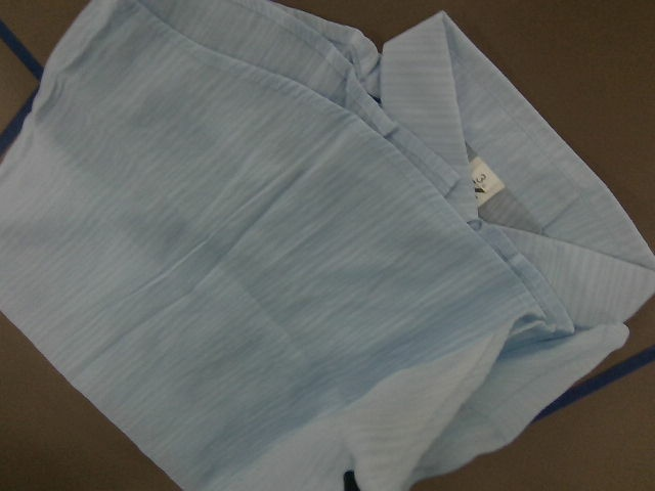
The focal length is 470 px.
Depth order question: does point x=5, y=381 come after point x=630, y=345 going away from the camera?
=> Yes
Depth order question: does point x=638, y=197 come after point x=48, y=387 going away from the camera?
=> No
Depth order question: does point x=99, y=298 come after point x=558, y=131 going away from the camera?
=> Yes
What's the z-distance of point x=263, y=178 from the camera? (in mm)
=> 313 mm
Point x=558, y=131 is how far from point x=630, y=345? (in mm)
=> 145 mm
